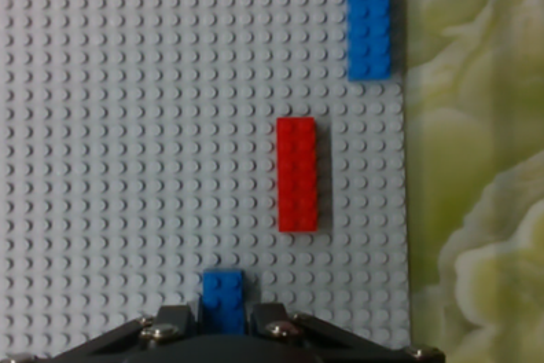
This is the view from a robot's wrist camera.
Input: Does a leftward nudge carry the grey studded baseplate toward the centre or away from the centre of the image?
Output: away from the centre
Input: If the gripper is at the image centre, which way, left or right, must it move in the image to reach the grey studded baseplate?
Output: left
